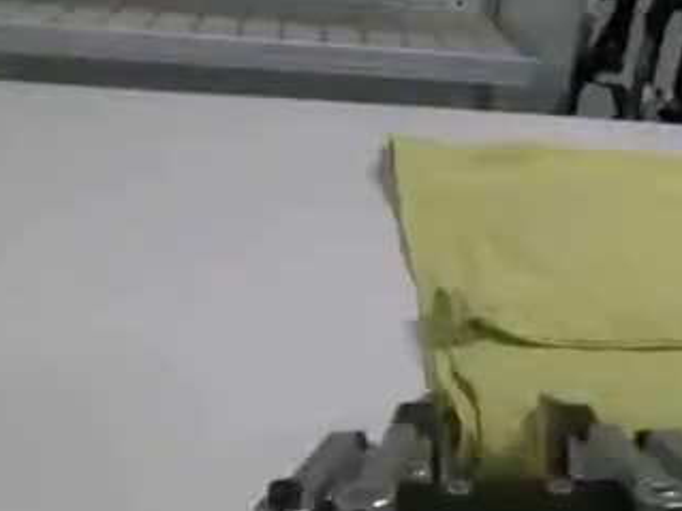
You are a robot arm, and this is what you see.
estimated depth of the surface at column 586, row 180 = 0.42 metres.
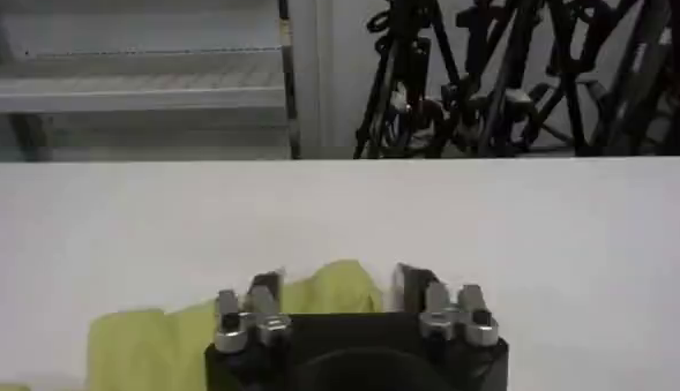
estimated depth of the surface at column 634, row 353 = 0.18 metres.
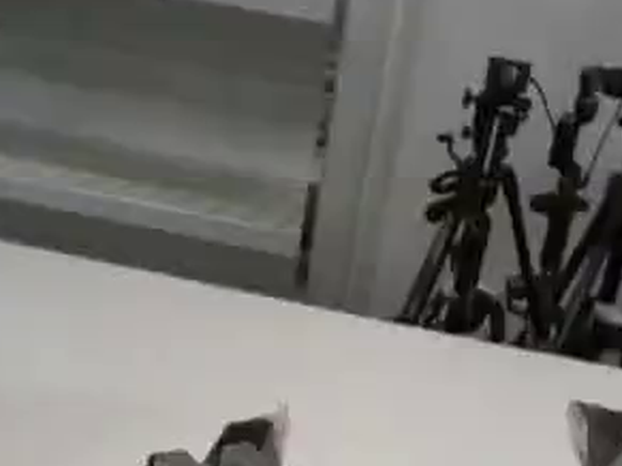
estimated depth of the surface at column 161, row 137 = 1.55 metres.
